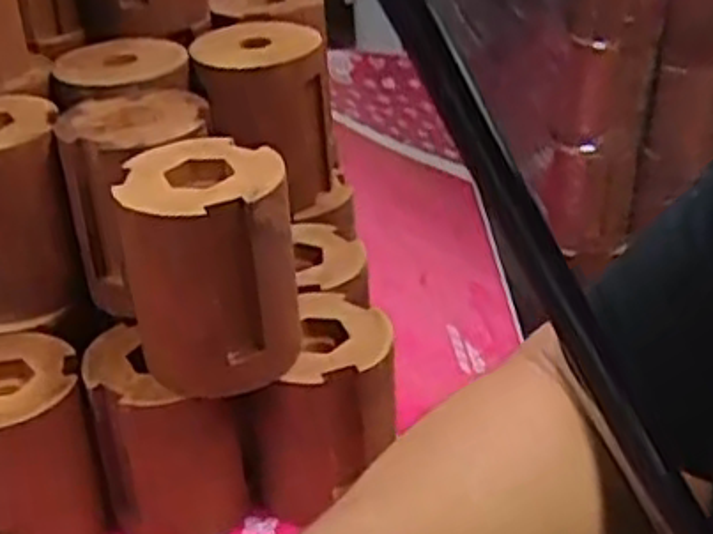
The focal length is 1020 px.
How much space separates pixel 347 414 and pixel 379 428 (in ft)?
0.08

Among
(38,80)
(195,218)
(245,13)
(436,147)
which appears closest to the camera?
(195,218)

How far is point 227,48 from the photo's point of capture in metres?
0.60

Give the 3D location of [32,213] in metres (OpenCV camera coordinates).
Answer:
(-0.171, -0.029, 0.536)

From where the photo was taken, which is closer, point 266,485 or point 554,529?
point 554,529

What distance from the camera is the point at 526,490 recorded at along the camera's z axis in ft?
1.02

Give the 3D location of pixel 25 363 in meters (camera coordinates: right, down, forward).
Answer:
(-0.172, 0.050, 0.526)

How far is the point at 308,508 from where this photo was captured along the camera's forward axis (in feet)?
1.79

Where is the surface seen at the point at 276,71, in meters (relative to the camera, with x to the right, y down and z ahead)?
(-0.046, -0.112, 0.583)

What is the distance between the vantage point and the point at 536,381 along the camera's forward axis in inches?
13.74

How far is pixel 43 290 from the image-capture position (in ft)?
1.84

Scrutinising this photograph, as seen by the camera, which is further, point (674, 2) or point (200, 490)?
point (674, 2)

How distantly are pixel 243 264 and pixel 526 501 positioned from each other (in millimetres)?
187

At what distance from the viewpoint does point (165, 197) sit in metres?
0.44

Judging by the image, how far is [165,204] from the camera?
17.27 inches

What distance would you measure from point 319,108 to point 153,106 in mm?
119

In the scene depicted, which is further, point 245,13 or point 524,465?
point 245,13

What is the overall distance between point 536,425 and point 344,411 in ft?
0.60

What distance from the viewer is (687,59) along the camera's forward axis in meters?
0.87

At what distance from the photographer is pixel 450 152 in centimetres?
117.3

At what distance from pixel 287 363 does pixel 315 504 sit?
9.7 cm

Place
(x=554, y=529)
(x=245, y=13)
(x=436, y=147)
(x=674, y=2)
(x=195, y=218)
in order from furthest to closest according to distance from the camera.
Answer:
(x=436, y=147) > (x=674, y=2) > (x=245, y=13) > (x=195, y=218) > (x=554, y=529)

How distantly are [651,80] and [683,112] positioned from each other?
4.3cm
